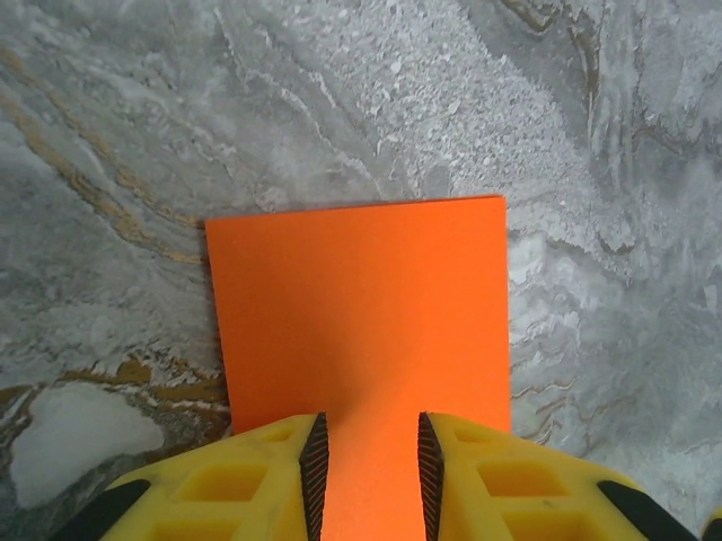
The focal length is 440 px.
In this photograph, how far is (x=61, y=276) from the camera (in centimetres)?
6.9

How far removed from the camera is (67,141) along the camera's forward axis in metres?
0.069

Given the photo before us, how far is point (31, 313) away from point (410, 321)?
3.09 inches

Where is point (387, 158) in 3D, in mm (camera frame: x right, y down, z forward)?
(5, -28, 110)

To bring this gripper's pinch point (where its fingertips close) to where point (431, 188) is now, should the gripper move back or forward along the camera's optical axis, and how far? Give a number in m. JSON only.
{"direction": "forward", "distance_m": 0.028}

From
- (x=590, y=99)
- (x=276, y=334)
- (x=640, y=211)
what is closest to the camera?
(x=276, y=334)

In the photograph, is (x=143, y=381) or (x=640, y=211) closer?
(x=143, y=381)

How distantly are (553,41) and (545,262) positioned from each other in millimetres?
78

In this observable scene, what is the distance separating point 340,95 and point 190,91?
34 millimetres

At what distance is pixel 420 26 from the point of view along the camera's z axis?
0.374 ft

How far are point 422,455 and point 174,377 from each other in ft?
0.164

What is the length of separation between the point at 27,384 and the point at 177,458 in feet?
0.084

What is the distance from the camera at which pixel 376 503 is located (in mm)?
113

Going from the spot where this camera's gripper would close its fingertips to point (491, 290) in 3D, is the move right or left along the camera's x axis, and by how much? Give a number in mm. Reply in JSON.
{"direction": "right", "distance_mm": 37}

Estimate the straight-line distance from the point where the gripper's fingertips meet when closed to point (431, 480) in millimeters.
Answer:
18

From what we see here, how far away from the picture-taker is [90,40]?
7.0cm

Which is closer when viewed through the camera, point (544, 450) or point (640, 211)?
point (544, 450)

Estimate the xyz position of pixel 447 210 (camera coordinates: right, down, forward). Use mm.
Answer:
(22, -17, 120)

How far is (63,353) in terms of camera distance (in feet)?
0.230

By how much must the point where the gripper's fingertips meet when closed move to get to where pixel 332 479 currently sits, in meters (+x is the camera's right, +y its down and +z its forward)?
(-0.009, 0.014, 0.011)

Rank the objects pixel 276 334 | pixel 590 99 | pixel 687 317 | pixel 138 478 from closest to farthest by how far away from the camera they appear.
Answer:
pixel 138 478, pixel 276 334, pixel 590 99, pixel 687 317

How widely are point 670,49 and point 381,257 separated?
0.222 meters

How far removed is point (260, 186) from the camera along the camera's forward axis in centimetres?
8.9

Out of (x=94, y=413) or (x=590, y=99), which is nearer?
(x=94, y=413)

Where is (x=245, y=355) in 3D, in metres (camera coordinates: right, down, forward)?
(-0.024, 0.017, 0.087)

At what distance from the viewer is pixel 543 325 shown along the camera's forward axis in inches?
6.37

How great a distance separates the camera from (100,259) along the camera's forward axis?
0.072 meters
